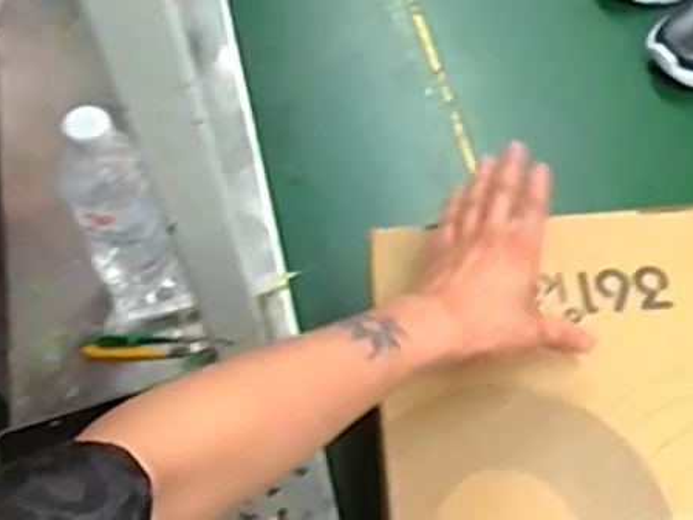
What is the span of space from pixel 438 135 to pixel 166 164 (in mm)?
446

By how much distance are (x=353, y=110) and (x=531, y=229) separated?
35.2cm

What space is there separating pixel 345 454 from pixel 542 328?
202 millimetres

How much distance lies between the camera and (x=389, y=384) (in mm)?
513

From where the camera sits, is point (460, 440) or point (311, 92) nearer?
point (460, 440)

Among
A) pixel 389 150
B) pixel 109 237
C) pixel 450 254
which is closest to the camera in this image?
pixel 450 254

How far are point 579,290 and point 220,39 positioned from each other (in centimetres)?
46.2

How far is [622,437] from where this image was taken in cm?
63.8

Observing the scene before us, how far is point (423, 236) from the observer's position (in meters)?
0.715

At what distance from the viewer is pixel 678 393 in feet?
2.140

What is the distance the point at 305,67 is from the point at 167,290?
30.8 cm

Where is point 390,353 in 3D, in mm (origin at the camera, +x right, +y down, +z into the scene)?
(24, 51, 519)

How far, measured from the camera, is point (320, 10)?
40.59 inches

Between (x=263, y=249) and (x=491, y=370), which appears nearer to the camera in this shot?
(x=491, y=370)

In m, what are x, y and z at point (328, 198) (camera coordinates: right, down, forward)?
(-0.016, -0.056, 0.868)

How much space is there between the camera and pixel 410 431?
2.151ft

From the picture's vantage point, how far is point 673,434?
2.091ft

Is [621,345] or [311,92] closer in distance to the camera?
[621,345]

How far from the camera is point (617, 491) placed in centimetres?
61.8

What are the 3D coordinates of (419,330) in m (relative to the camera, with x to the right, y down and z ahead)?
(0.042, 0.040, 0.545)

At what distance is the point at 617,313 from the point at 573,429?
9.5cm

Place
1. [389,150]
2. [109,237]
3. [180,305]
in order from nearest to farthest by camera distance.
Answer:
[109,237], [180,305], [389,150]

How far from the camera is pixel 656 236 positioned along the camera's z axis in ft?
2.311
